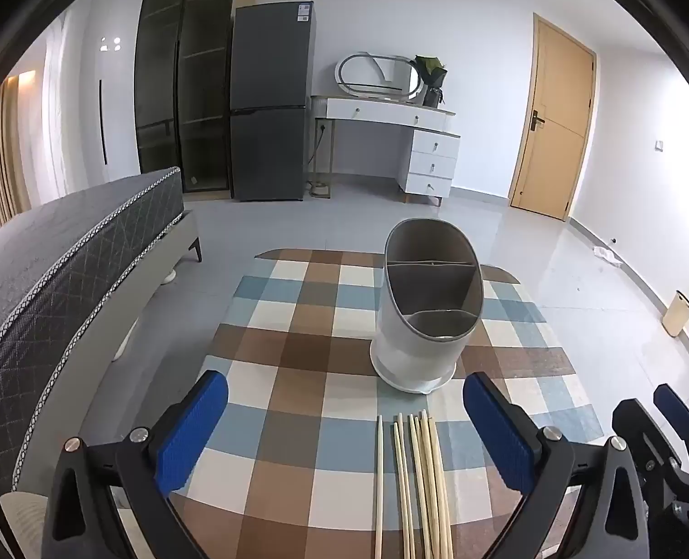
Operator: Estimate how far from the lens point column 508, row 477 is. In centimeters, please. Number only.
Robot: 5.8
Operator: Estimate how far from the lens point column 391, row 213 is. In centimeters, please. Number only.
Robot: 175.8
Operator: Estimate how far from the lens point column 406, row 165 is. In centimeters, please. Number only.
Robot: 181.1
Operator: Estimate how far from the lens point column 523, row 406 is. In centimeters, please. Number only.
Robot: 29.3
Operator: Estimate how far from the lens point column 307, row 403 is. In centimeters, please. Number only.
Robot: 29.7
Operator: Estimate how far from the lens point column 288, row 427 is. In centimeters, please. Number only.
Robot: 26.8
Operator: Is point column 463, row 294 in excess of 10 centimeters from the lens? Return a boolean.
Robot: true
